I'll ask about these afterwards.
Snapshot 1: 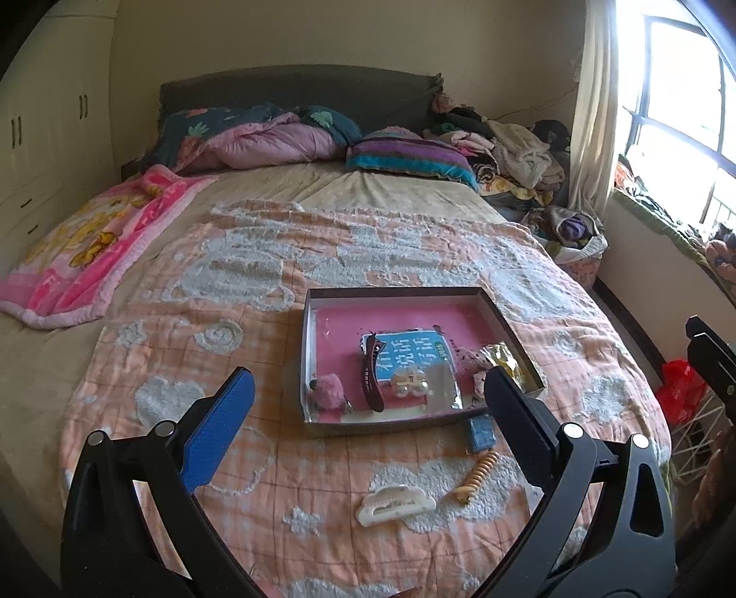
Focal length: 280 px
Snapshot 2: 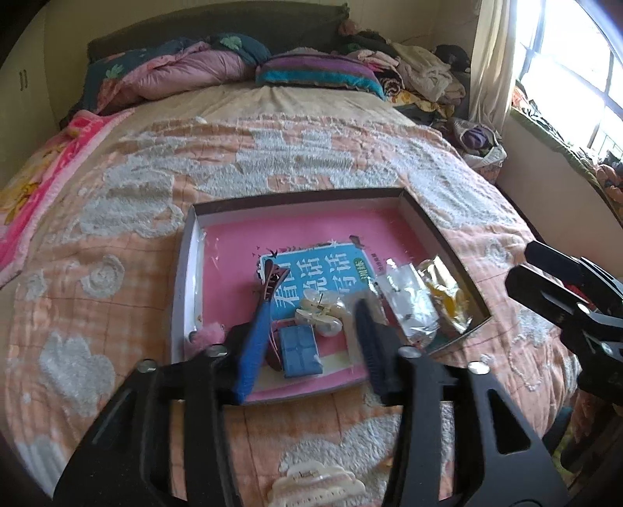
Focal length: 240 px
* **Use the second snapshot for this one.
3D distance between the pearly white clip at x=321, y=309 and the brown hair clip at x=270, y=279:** 56 millimetres
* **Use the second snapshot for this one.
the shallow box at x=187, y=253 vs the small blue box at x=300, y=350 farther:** the shallow box
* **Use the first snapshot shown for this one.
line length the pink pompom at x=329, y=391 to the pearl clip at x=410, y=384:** 96 millimetres
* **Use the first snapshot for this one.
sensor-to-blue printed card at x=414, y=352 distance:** 389 millimetres
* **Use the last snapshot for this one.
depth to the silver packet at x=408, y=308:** 200 millimetres
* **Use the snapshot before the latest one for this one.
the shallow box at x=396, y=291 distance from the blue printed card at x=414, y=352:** 113 millimetres
